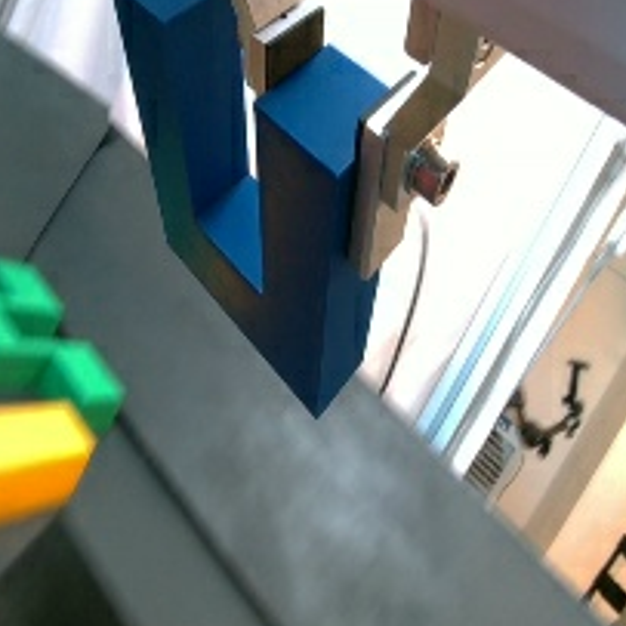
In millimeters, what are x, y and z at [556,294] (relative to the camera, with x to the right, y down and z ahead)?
(272, -16, 547)

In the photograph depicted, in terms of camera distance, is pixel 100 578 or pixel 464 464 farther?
pixel 464 464

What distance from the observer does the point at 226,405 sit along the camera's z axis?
1.562 ft

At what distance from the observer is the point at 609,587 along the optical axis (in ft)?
8.58

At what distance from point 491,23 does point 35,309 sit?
18.31 inches

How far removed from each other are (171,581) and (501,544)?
0.960 ft

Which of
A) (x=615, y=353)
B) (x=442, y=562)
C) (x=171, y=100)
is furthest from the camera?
(x=615, y=353)

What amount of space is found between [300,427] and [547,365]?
4.74 metres

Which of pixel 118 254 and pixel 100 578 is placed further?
pixel 118 254

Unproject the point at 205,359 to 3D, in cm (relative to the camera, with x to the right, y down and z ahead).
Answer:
(-11.2, 3.6, 49.8)

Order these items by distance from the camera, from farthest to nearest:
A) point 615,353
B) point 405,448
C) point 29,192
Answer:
1. point 615,353
2. point 29,192
3. point 405,448

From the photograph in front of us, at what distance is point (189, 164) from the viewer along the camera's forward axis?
0.578 feet

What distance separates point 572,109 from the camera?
0.55 meters

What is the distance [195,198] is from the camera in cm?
18.6

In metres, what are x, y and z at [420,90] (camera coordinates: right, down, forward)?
(0.023, -0.036, 0.105)

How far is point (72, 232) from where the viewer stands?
1.816 feet

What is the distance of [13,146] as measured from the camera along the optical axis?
1.672 ft

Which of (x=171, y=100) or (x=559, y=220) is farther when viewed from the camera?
(x=559, y=220)

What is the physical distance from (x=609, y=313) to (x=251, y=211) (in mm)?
5221

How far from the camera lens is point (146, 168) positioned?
0.62 meters

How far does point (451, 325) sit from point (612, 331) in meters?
4.80

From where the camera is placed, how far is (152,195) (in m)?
0.60

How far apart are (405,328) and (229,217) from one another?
1.300ft
